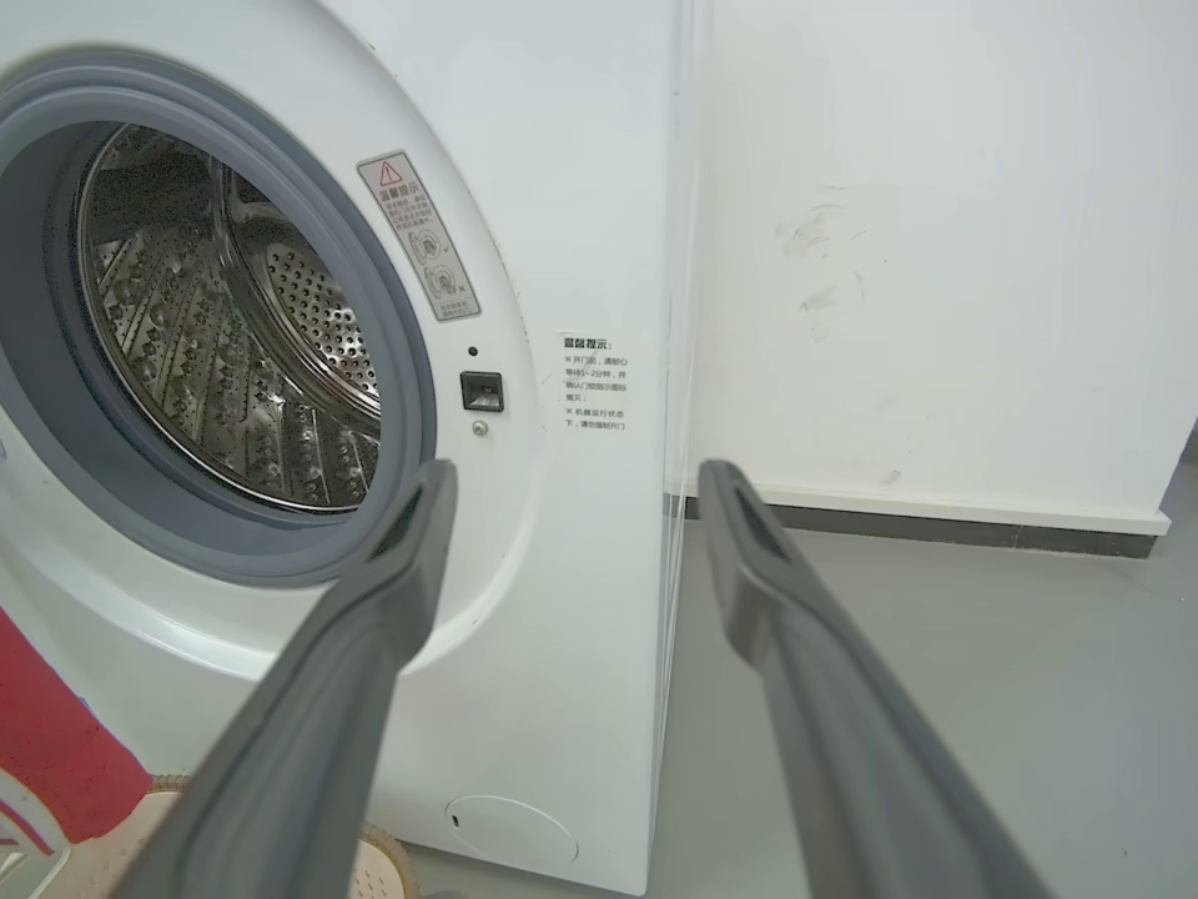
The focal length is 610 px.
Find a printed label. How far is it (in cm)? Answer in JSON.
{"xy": [391, 179], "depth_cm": 29.1}
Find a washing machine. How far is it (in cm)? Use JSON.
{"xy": [241, 241], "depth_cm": 75.8}
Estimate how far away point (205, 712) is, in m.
0.527
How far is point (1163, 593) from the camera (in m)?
0.809
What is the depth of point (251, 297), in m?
0.780
